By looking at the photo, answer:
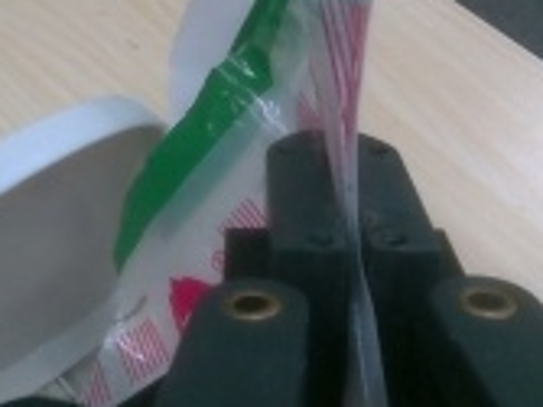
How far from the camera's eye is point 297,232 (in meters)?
0.08

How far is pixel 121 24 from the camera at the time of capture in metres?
0.41

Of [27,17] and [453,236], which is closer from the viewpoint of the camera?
[453,236]

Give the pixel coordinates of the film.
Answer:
[287, 56]

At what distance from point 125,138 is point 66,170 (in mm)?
13

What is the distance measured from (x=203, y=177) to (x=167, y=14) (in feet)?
1.04

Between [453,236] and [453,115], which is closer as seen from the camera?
[453,236]

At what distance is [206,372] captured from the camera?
6.2 centimetres

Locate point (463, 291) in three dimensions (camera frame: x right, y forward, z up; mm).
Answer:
(19, 72, -9)

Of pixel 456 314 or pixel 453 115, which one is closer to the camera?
pixel 456 314

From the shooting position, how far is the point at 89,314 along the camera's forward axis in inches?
7.48

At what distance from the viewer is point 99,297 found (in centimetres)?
19.0

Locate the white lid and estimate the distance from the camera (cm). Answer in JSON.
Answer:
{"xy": [1, 271], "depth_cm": 14.6}

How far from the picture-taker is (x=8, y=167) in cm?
12.8

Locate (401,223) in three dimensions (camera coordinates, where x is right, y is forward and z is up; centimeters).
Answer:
(1.5, 8.4, -0.2)

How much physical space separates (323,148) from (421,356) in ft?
0.12

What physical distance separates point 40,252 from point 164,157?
3.6 cm

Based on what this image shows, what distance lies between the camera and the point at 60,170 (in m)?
0.13

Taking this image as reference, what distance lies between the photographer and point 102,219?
0.16 m
